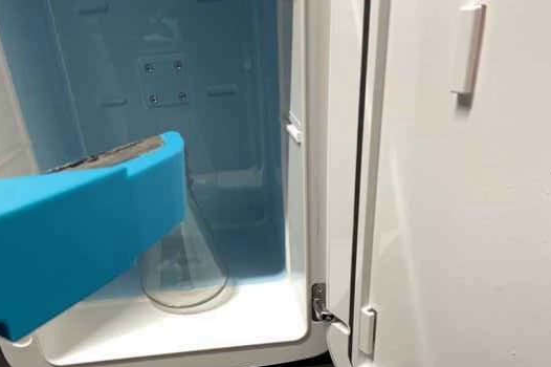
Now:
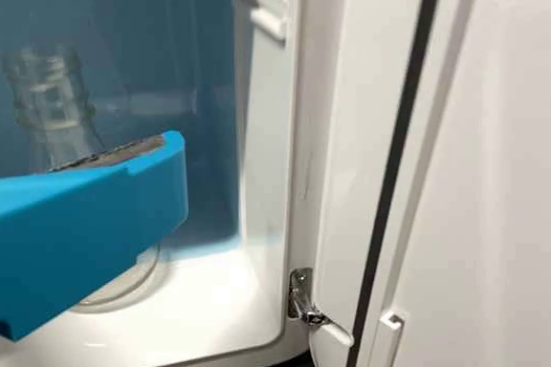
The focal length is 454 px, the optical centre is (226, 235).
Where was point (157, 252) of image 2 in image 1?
[227, 279]
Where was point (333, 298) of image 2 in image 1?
[337, 301]
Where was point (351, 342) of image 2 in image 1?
[348, 331]
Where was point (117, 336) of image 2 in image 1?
[196, 329]
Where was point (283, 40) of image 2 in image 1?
[299, 143]
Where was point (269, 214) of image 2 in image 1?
[299, 247]
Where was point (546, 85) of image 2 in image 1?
[413, 168]
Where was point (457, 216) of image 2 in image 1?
[390, 239]
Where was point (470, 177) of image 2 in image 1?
[392, 216]
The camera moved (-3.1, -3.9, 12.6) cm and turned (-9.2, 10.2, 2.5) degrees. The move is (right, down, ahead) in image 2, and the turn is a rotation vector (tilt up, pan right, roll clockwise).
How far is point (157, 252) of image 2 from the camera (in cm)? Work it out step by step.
In image 1: (227, 279)
Lens distortion: small
With the camera's turn undone = (227, 279) rotated by (9.2, -10.2, -2.5) degrees = (146, 208)
Shift in y = 208 - 252 = -44 px
Pixels from centre = 208 - 235 = -27 px
Depth = (focal length · move down - pixels from centre · move ahead) / shift = (454 · (-3.9) - (-27) · 12.6) / (-44) = (-1770.6 - (-340.2)) / (-44) = -1430.4 / (-44) = 32.5 cm
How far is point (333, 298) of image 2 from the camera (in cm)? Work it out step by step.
In image 1: (337, 301)
Lens distortion: small
With the camera's turn undone = (337, 301) rotated by (9.2, -10.2, -2.5) degrees = (254, 224)
Shift in x = 254 - 333 = -79 px
Pixels from centre = 254 - 226 = 28 px
Depth = (focal length · move right - pixels from centre · move ahead) / shift = (454 · (-3.1) - 28 · 12.6) / (-79) = (-1407.4 - 352.8) / (-79) = -1760.2 / (-79) = 22.3 cm
